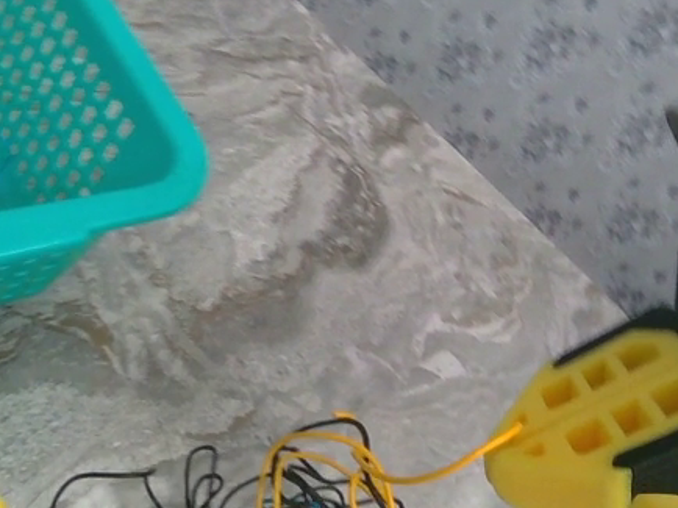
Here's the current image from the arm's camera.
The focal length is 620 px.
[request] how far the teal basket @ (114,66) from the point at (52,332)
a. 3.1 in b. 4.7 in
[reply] b. 4.7 in
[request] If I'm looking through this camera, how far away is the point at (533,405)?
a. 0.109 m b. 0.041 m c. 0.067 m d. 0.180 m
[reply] d. 0.180 m
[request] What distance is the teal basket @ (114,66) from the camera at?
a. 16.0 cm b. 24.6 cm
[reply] b. 24.6 cm
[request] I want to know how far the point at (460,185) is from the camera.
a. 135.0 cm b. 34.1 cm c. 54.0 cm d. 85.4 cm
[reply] c. 54.0 cm
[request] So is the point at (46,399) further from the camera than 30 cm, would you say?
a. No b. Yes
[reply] a. No
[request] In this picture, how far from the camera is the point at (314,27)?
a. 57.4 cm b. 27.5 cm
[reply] a. 57.4 cm
